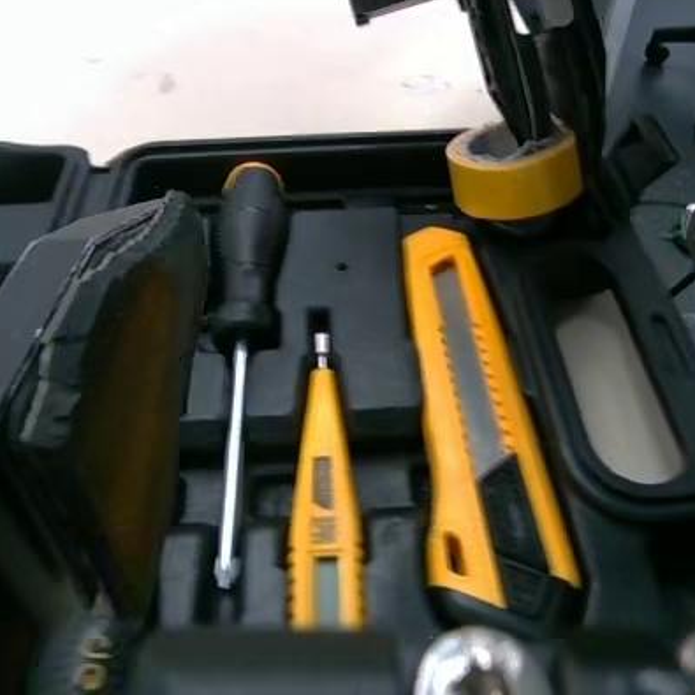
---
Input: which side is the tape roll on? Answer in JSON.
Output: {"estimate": "right"}
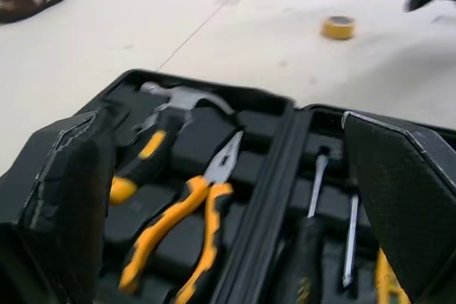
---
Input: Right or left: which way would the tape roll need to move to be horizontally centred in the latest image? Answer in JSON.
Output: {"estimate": "left"}
